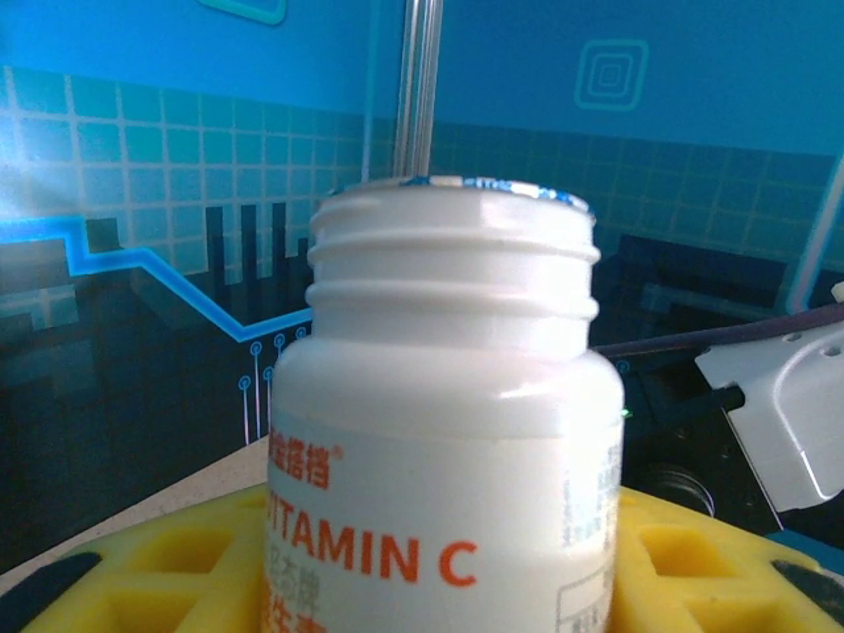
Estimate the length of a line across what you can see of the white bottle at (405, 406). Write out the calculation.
Real size ≈ 3.9 cm
Edges: (273, 401), (620, 415)
Size in the image = √((620 − 273)² + (415 − 401)²) = 347 px
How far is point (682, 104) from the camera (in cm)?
56.1
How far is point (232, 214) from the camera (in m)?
0.54
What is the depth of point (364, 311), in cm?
5.2
